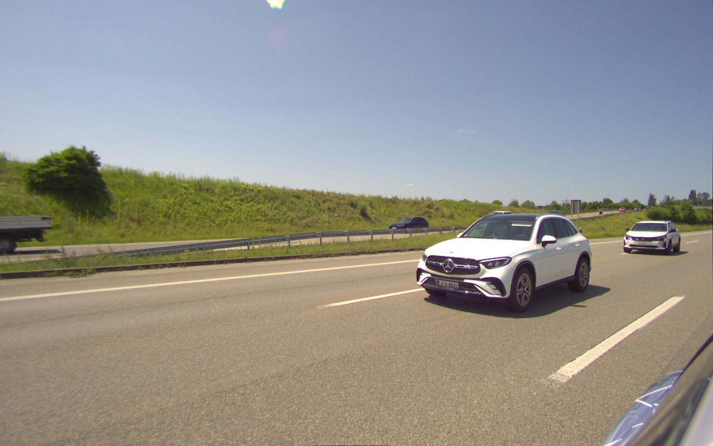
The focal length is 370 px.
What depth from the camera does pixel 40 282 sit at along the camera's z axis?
830 cm

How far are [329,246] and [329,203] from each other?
2018 centimetres

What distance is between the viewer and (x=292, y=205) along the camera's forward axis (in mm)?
34207

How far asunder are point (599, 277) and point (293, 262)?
9094mm

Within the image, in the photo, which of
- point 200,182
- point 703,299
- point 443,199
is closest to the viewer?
point 703,299

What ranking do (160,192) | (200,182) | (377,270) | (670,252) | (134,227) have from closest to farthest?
(377,270)
(670,252)
(134,227)
(160,192)
(200,182)

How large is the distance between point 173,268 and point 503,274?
8996mm

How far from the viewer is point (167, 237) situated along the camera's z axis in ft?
75.3

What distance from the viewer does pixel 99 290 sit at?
24.5 ft

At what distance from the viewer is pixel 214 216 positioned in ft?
92.0

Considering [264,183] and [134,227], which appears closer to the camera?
[134,227]

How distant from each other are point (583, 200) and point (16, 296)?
2297 inches

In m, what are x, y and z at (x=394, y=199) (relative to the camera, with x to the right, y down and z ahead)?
(5.64, -2.45, 49.08)

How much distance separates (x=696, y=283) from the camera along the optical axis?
911 centimetres

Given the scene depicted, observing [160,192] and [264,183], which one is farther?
[264,183]

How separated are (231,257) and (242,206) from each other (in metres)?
19.1

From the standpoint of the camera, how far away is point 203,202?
94.6 feet

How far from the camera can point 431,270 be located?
23.6 ft

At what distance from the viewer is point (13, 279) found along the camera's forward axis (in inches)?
339

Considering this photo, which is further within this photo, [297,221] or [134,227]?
[297,221]

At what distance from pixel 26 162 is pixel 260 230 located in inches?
614

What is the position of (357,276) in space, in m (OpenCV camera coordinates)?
(0.14, 1.46, 9.72)

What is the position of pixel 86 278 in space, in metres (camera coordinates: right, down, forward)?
(-6.41, 1.39, 8.90)
